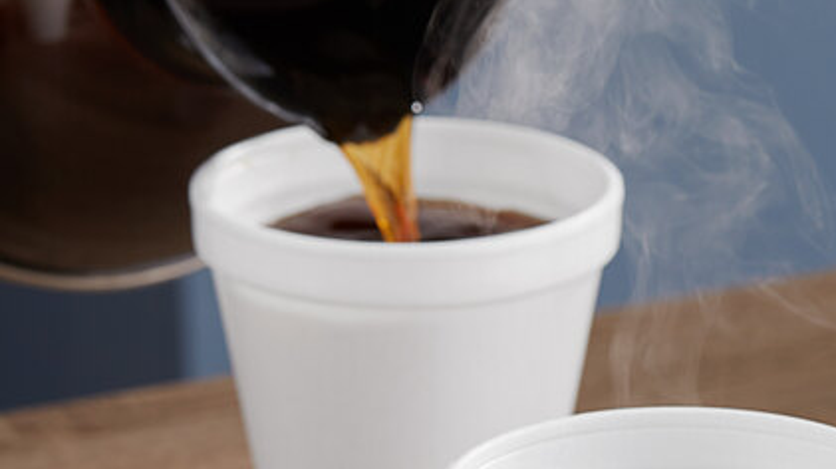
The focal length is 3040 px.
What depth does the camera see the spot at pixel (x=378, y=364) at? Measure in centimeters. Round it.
It's roughly 66 centimetres from the lens.

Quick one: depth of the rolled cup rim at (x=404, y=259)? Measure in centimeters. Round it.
It's 64 centimetres away.

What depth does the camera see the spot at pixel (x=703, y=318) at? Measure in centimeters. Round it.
Roughly 86 centimetres.

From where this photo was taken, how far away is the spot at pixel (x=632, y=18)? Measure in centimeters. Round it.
Looks like 70 centimetres.

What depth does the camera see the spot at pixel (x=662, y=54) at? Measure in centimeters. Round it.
Looks like 70 centimetres.

